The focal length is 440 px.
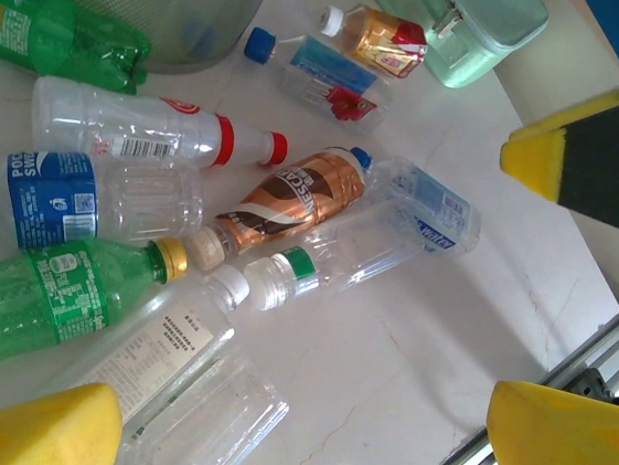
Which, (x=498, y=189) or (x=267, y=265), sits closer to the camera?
(x=267, y=265)

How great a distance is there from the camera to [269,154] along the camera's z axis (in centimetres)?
39.7

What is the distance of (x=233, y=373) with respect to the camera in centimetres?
28.3

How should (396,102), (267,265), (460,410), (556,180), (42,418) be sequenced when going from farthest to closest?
(396,102) → (460,410) → (267,265) → (556,180) → (42,418)

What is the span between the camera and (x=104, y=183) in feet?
0.89

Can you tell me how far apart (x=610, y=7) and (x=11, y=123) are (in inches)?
30.93

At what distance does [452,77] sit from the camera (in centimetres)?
62.0

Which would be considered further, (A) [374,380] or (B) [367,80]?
(B) [367,80]

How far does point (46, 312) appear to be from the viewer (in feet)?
0.78

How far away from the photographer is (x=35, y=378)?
267mm

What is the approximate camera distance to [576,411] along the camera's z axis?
0.07 m

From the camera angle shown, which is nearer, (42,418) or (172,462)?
(42,418)

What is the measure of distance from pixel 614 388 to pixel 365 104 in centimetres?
49.8

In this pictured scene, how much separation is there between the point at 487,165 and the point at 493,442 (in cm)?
57.5

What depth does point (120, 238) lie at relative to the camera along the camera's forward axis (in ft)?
0.94

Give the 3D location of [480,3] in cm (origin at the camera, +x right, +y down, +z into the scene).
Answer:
(22.4, -30.0, 58.0)

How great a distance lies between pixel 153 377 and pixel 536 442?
8.85 inches

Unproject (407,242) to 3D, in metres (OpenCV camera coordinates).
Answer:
(0.091, 0.009, 0.406)

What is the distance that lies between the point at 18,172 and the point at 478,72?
585 millimetres

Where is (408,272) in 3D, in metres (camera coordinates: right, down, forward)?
(0.104, 0.042, 0.460)

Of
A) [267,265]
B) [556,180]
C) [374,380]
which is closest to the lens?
[556,180]

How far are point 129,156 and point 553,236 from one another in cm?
58.2

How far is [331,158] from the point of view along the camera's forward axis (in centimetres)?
38.3
